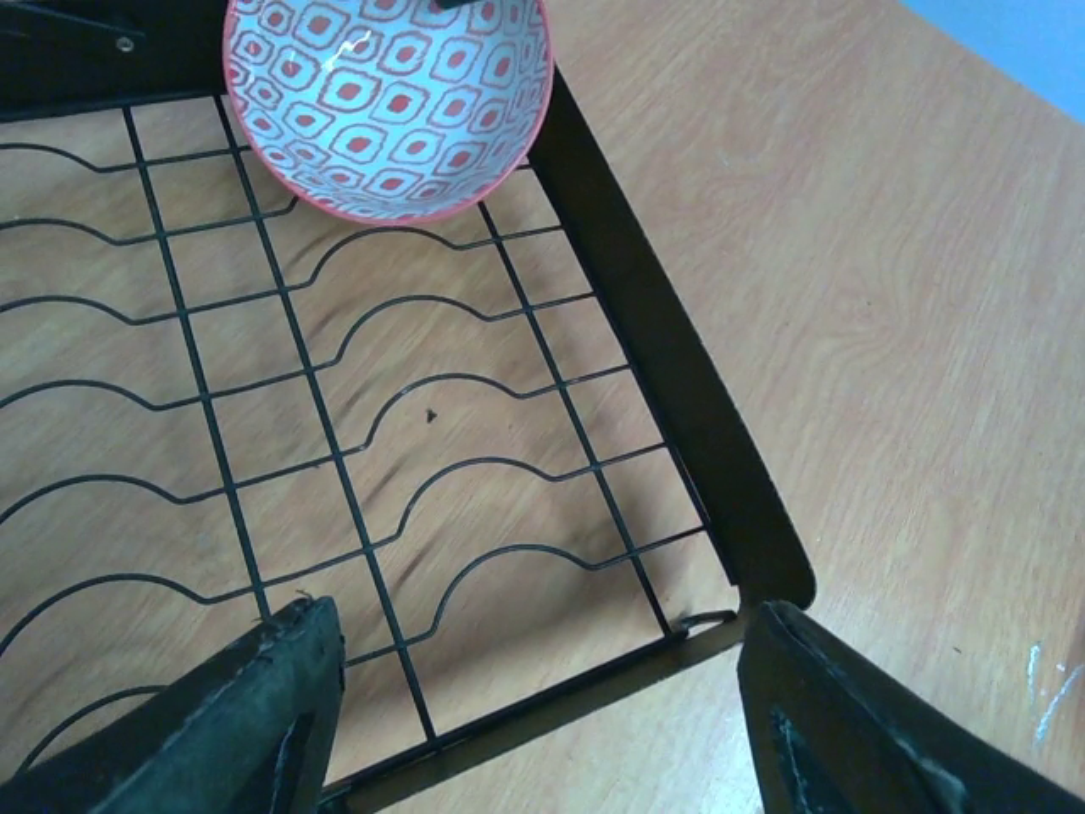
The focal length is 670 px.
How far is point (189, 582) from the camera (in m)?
0.235
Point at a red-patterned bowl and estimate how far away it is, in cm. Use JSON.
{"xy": [390, 109], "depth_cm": 26.9}
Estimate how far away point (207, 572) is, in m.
0.238
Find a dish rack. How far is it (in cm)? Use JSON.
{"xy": [114, 75], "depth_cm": 26.6}
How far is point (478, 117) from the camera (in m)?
0.264
